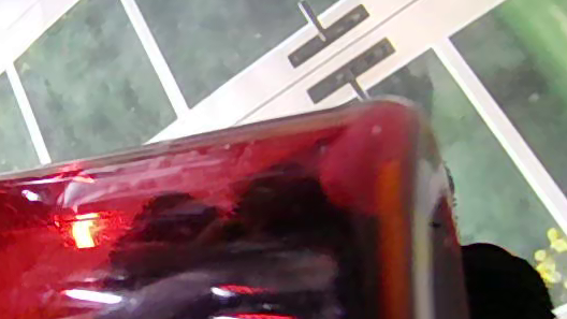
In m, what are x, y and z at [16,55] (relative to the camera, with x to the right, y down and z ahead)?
(-0.328, -0.133, 0.691)

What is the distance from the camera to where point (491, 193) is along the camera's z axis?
0.479 meters

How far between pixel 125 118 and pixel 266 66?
15.8 cm

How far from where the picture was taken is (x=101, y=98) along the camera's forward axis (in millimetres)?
624

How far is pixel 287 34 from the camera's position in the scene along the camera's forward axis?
1.863 feet

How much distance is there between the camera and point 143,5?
2.097 feet

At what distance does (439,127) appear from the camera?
1.650 ft

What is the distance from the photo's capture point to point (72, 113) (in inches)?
24.98

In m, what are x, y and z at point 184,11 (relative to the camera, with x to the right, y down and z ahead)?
(-0.103, -0.152, 0.616)

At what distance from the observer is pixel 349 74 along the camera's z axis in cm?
53.7

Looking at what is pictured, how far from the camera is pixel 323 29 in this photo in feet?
1.824

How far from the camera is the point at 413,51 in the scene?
0.524m

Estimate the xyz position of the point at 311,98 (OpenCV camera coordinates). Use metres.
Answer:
(0.021, -0.052, 0.543)
